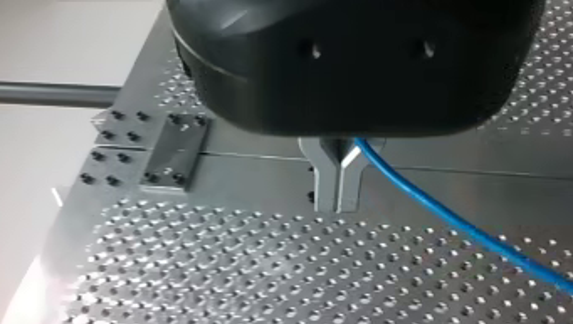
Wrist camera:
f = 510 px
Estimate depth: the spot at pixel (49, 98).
About 68.5 centimetres

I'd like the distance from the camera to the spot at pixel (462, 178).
About 47.9 centimetres

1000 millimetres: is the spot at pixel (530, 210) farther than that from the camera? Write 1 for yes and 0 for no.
0

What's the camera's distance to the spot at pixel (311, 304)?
About 42.3 centimetres

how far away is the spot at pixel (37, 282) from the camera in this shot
About 47.3 centimetres

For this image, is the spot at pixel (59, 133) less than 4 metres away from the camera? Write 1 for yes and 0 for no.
1

